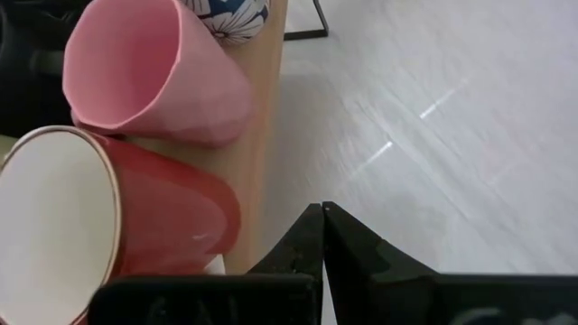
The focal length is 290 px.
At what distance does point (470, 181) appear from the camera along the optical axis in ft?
0.989

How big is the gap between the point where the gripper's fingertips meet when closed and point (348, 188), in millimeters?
244

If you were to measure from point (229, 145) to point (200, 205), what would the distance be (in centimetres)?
7.3

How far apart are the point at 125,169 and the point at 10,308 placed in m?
0.080

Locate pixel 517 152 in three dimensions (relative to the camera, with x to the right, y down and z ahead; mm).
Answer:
(228, -13, 290)

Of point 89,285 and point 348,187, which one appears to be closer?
point 89,285

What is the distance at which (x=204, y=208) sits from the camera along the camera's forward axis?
7.23 inches

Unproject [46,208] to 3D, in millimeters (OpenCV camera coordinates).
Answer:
(-110, 20, 131)

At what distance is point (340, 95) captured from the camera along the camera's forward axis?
365mm

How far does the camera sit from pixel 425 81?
1.086 ft

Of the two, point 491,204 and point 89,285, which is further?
point 491,204

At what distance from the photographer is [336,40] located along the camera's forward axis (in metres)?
0.377

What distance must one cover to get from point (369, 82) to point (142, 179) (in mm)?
294

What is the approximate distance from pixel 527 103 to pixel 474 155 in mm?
72

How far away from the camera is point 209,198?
0.634 feet

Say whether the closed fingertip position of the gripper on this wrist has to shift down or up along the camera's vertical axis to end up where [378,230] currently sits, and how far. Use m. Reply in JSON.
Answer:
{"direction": "down", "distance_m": 0.055}

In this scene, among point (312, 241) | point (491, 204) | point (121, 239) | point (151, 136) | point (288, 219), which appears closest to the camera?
point (312, 241)

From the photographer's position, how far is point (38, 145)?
0.457 ft

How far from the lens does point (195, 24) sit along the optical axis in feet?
0.519

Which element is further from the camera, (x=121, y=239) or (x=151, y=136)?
(x=151, y=136)

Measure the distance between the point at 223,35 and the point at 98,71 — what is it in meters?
0.091

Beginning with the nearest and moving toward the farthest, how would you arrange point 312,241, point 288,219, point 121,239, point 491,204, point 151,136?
point 312,241 → point 121,239 → point 151,136 → point 491,204 → point 288,219

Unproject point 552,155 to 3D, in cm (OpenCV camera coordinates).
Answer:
(25.4, -0.9, 28.0)

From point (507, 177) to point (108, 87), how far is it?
35.3 cm

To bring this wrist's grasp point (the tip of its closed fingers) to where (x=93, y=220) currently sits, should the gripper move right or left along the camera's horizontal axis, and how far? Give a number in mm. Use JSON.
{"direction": "left", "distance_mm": 93}

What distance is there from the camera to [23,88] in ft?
0.608

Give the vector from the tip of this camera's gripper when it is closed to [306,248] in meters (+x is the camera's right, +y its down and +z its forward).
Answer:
(-0.007, 0.001, -0.040)
